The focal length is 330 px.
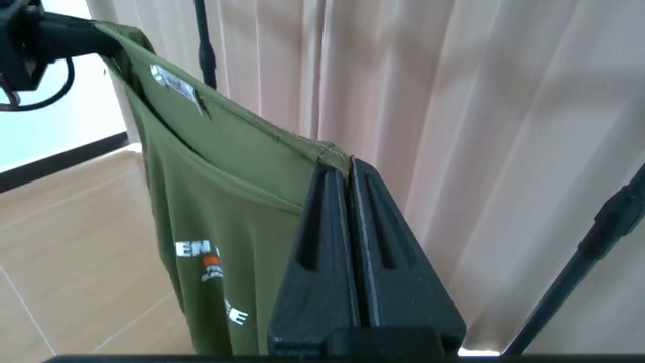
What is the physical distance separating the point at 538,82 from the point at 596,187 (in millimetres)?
240

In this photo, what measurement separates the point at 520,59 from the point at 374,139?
33.6 centimetres

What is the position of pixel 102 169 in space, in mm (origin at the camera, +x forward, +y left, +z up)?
(1558, 1044, 62)

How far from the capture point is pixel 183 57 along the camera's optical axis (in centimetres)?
101.3

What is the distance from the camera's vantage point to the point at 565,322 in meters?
0.816

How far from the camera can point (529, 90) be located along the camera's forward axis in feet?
1.931

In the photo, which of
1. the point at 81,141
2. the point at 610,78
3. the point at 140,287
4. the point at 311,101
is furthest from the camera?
the point at 81,141

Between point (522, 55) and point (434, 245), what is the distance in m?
0.509

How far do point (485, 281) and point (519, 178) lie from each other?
0.336 m

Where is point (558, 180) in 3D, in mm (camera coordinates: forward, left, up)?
(653, -478, 4)

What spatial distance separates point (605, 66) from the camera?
1.736ft

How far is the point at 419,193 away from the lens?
0.850 meters

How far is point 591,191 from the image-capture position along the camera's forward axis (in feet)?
2.078

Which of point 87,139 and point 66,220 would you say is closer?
point 66,220

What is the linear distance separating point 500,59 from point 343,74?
0.325m

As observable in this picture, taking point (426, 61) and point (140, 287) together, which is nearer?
point (426, 61)

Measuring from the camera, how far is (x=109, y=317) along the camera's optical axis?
39.44 inches

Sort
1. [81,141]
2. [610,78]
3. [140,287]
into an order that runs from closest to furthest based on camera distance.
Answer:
[610,78] → [140,287] → [81,141]

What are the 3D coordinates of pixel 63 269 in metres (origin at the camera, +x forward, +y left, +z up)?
(1.134, 0.895, -0.303)

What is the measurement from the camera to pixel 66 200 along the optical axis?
1397 millimetres

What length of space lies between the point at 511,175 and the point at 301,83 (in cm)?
54.3

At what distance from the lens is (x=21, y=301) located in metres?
1.047

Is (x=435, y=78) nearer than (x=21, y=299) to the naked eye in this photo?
Yes
